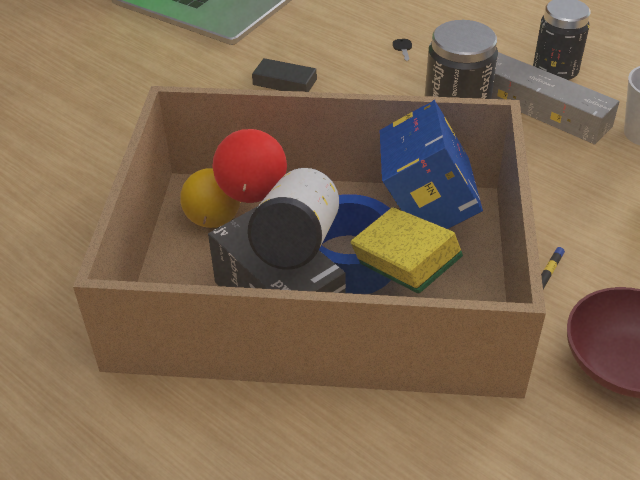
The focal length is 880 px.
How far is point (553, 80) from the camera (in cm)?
110.2
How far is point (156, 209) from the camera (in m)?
0.980
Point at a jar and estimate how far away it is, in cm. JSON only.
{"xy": [461, 60], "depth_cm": 103.4}
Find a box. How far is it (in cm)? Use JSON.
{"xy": [428, 168], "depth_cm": 83.5}
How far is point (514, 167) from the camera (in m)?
0.881
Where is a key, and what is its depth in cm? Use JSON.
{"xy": [403, 47], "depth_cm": 123.0}
